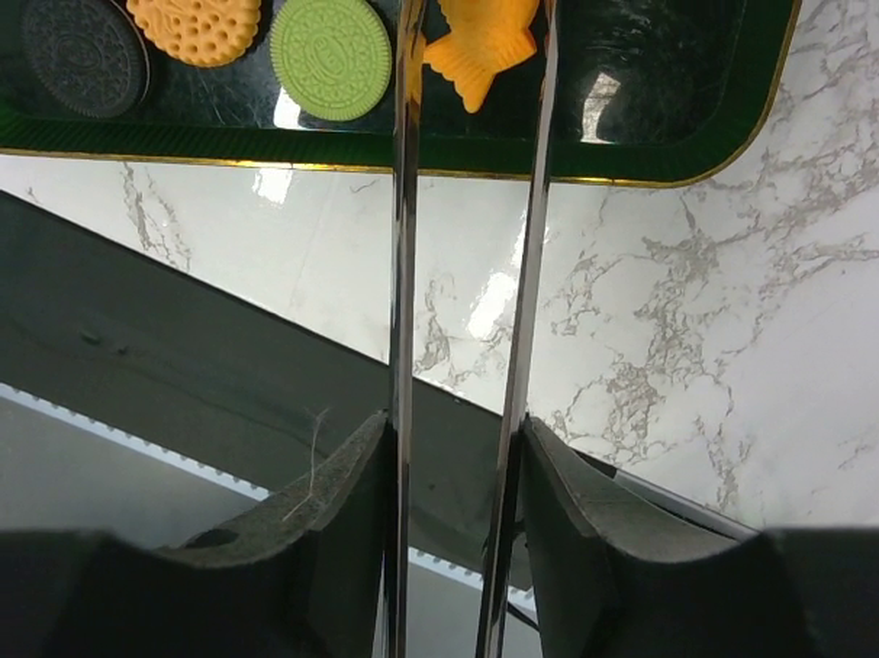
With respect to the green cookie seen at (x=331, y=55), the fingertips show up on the right side of the frame.
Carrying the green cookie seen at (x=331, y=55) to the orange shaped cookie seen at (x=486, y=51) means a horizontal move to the right in the frame.
